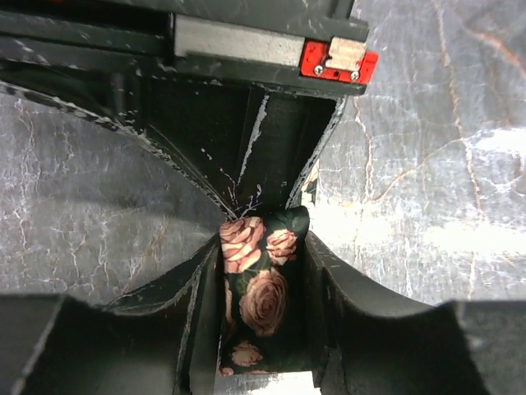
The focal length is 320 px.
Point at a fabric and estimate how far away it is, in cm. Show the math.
Location: (264, 337)
Endpoints: (263, 216), (265, 372)
Span in pixels = sqrt((265 - 263)^2 + (372 - 216)^2) = 156 px
True span ≈ 5.7 cm
Depth = focal length * true span / span in pixels = 320 * 5.7 / 156 = 11.7 cm
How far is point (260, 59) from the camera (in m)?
0.07
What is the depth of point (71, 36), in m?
0.07
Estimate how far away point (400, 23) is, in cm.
20.7
